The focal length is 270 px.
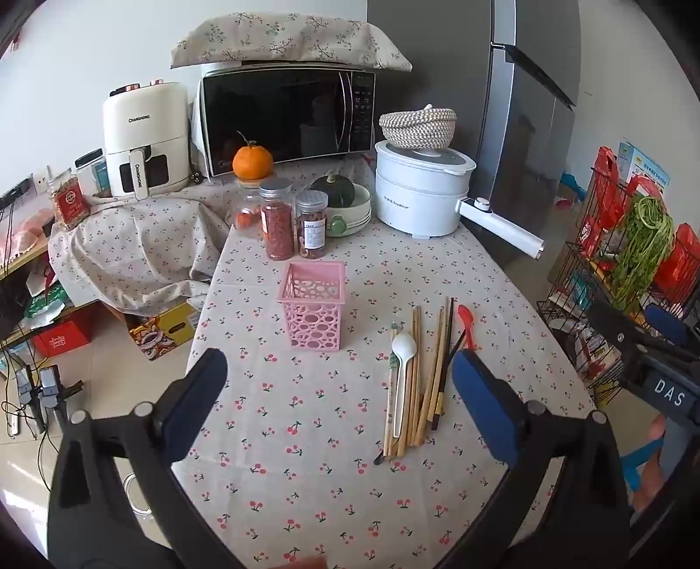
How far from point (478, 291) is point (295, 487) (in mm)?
441

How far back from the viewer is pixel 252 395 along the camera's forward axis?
11.78 inches

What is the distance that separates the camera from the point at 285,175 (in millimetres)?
680

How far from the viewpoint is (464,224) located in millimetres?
711

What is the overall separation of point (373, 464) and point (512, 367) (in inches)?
9.89

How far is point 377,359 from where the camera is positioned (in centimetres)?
35.2

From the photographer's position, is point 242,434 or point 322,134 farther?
point 322,134

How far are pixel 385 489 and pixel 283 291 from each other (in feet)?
0.829

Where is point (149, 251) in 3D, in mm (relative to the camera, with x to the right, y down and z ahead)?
(-462, -58, 541)

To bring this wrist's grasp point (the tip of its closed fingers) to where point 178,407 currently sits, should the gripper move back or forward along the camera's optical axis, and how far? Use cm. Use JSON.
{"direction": "back", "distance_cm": 6.4}

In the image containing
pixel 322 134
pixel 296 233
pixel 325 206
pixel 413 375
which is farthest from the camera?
pixel 322 134

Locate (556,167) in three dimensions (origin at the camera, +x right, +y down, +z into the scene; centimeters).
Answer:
(98.9, -48.6, 84.2)

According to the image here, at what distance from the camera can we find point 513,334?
0.375 m

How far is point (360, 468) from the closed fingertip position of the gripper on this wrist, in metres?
0.203

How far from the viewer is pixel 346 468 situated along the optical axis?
9.19 inches

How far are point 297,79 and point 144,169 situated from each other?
0.403 meters

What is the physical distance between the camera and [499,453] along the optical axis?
61mm

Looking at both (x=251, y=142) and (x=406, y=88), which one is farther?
(x=406, y=88)

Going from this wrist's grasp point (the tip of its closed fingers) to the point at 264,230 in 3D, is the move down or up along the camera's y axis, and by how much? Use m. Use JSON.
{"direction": "up", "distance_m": 0.117}

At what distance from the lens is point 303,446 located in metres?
0.253

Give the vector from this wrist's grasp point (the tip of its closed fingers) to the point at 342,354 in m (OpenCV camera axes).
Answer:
(0.006, 0.074, 0.226)

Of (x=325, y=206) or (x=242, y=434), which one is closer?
(x=242, y=434)

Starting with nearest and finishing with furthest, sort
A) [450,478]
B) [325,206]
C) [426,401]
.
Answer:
[450,478]
[426,401]
[325,206]

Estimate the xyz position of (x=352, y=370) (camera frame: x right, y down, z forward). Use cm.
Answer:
(1.9, 12.5, 33.7)

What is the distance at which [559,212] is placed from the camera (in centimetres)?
170.1

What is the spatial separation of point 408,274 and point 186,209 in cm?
52.0

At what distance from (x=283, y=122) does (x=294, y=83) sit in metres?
0.103
